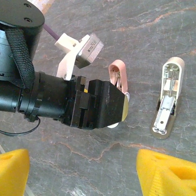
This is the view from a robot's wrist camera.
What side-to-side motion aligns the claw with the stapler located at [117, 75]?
Right: 5.5 cm.

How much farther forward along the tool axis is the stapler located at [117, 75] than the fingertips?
About 17.2 cm.

